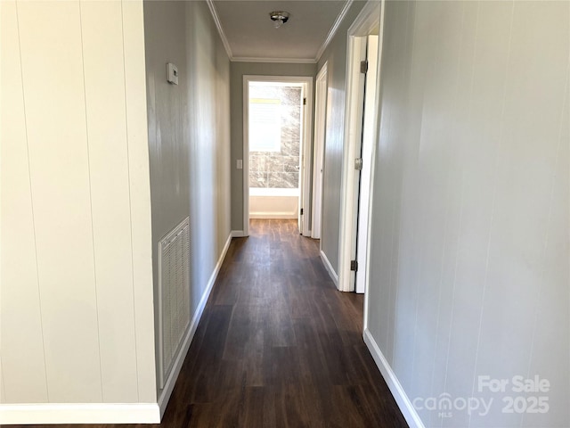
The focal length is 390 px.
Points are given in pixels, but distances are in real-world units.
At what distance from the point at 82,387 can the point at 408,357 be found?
4.77ft

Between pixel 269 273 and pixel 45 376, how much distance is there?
92.2 inches

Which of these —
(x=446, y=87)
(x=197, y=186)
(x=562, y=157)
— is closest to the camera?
(x=562, y=157)

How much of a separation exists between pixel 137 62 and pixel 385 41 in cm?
136

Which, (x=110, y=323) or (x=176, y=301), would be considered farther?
(x=176, y=301)

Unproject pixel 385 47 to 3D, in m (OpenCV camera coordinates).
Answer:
(0.55, -0.92, 2.16)

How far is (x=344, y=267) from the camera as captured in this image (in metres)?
3.38

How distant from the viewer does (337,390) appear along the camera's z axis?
2.00 metres

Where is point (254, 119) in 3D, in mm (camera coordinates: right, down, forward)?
(-539, -1664, 6875)

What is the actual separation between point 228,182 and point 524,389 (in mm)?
4190

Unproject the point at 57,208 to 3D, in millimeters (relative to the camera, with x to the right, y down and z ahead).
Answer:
(-912, -23, 1570)

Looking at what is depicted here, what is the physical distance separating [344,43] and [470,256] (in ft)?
8.60

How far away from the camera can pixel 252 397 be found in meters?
1.93

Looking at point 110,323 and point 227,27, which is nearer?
point 110,323

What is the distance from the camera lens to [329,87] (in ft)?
13.1

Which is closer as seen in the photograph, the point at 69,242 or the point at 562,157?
the point at 562,157

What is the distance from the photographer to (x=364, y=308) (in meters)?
2.49

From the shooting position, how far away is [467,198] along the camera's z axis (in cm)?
128

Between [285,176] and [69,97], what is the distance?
563 cm

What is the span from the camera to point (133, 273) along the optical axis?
163cm

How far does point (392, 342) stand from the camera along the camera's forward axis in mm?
2004

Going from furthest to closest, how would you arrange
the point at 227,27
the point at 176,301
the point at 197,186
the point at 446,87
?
1. the point at 227,27
2. the point at 197,186
3. the point at 176,301
4. the point at 446,87

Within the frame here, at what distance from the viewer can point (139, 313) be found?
1.67 meters
